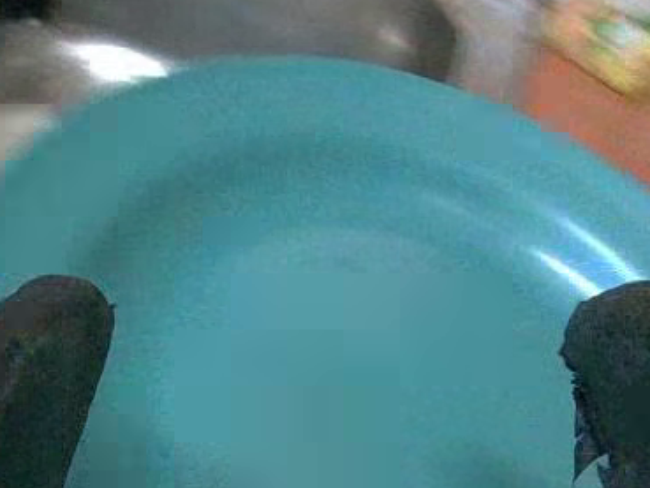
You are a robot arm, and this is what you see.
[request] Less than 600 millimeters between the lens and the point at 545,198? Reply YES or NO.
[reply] YES
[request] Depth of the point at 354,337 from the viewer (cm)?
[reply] About 19.0 centimeters
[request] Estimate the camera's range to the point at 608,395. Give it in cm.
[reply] About 9.2 centimeters
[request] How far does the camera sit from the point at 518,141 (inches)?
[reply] About 9.3 inches
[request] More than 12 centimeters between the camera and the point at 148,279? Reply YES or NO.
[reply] YES
